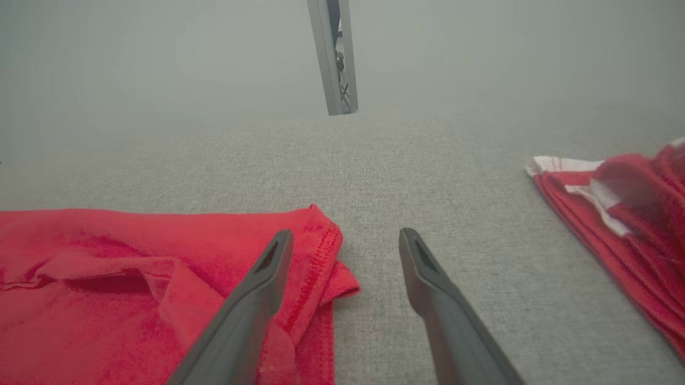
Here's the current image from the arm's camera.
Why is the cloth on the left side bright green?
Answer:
The cloth on the left isn't green; it is red.
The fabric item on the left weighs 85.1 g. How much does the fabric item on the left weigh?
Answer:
It weighs 85.1 g.
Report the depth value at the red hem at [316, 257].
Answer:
13.2 cm
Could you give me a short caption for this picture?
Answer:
A robot gripper hovers over a grey surface with folded fabric lying on either side.
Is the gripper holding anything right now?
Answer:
Nothing; its fingers are open.
